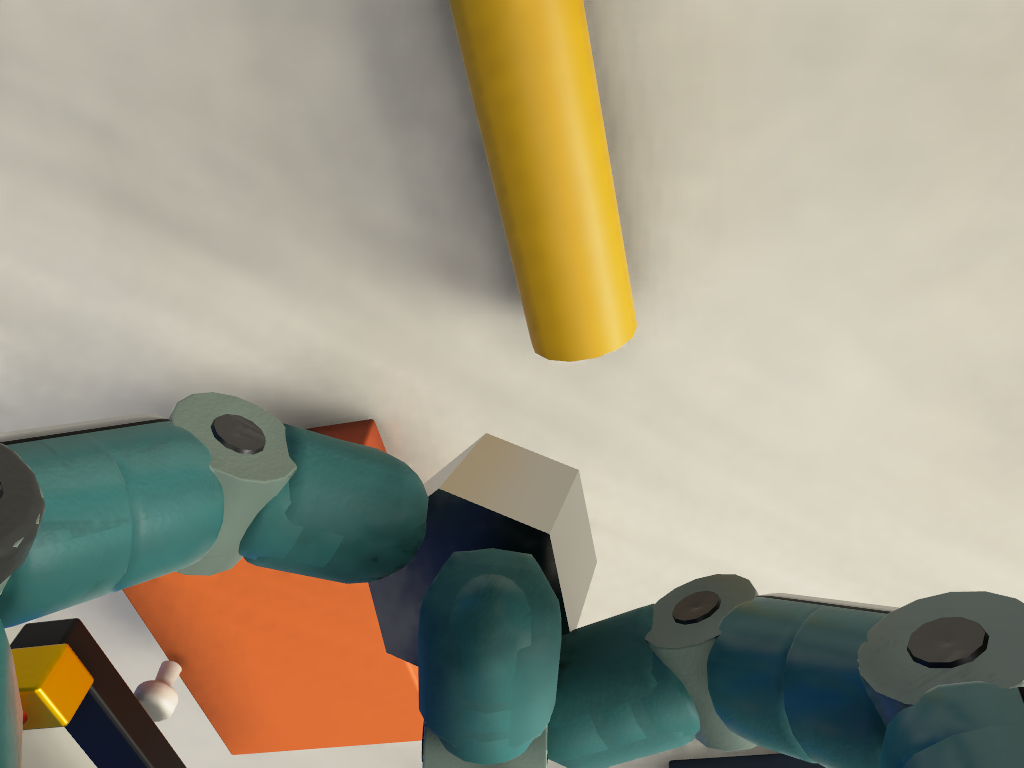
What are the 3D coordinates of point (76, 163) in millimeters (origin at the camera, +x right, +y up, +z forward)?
(-180, 91, 342)

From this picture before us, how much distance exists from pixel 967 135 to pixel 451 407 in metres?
0.240

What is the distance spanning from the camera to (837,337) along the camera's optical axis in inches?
14.13

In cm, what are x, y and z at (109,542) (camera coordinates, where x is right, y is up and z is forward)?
(-3.9, -1.5, 8.1)

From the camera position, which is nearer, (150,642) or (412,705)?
(412,705)

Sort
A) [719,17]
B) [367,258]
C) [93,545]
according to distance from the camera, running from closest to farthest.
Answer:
1. [93,545]
2. [719,17]
3. [367,258]

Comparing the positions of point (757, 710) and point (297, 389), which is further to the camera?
point (297, 389)

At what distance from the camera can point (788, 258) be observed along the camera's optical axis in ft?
1.119

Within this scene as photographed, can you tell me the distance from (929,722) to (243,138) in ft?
1.059

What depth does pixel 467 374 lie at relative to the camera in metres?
0.384

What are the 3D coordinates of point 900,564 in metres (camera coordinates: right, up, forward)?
(0.200, -0.093, 0.427)

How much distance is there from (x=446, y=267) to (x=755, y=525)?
205 millimetres

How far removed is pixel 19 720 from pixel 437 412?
334 mm

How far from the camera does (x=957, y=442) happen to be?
1.258 feet

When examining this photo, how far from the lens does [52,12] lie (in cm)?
31.1

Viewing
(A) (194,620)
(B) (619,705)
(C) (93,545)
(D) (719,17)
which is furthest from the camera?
(A) (194,620)

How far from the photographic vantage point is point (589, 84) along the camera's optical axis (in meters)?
0.279

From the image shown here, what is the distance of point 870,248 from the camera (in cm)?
33.6

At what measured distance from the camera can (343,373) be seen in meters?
0.389

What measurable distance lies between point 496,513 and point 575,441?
0.940 ft

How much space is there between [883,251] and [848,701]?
0.291 metres

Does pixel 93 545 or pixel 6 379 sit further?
pixel 6 379

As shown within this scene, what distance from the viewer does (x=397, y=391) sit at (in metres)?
0.392
